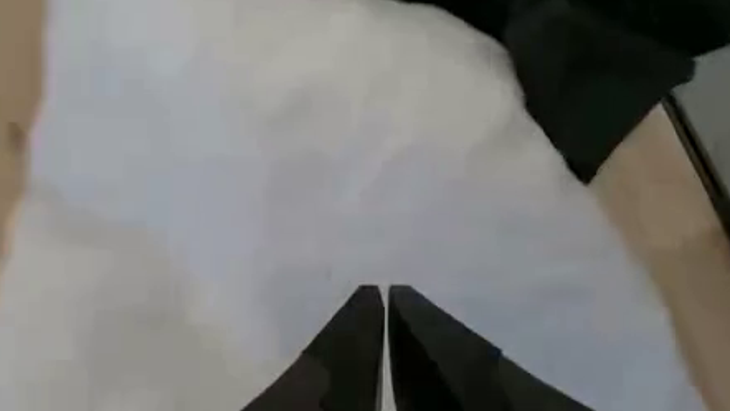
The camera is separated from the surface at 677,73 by 17.7 cm.
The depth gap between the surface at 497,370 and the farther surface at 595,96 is 11.1 cm.
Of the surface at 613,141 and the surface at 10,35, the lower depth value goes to the surface at 613,141.
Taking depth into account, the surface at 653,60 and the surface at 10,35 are 31.0 cm apart.
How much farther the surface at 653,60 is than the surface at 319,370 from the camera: 10.7 cm.
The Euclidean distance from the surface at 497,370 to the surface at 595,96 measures 13.8 cm.
